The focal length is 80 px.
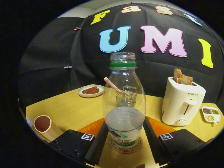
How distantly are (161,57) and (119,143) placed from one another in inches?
20.87

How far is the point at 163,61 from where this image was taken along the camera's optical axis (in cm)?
38.5

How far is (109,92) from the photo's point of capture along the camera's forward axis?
88mm

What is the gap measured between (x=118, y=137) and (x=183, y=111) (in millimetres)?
172

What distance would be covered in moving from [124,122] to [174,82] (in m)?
0.197

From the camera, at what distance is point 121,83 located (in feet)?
0.274

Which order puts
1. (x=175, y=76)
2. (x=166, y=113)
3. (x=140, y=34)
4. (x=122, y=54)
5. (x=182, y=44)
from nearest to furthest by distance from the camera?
(x=122, y=54)
(x=166, y=113)
(x=175, y=76)
(x=182, y=44)
(x=140, y=34)

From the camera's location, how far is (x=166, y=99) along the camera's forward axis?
0.199 meters

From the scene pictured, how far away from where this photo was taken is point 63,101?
39.8 centimetres

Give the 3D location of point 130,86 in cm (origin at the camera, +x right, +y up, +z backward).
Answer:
(2.1, -0.3, -8.3)

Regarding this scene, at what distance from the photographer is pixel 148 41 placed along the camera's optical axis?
40.9 centimetres

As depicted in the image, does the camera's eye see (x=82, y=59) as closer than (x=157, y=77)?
No

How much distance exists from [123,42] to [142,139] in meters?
0.655

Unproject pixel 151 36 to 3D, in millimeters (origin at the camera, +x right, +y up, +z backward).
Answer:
(247, 399, -385)

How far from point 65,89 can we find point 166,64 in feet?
3.721

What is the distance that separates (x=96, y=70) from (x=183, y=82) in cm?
72.0

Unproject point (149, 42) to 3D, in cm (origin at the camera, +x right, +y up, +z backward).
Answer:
(23.6, 33.9, -40.5)

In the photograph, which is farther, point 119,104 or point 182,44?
point 182,44

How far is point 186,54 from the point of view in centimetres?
27.7

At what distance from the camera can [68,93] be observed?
21.45 inches

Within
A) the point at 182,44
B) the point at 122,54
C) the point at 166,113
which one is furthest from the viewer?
the point at 182,44

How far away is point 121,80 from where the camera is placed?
0.084m

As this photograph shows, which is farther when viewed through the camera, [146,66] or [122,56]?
[146,66]
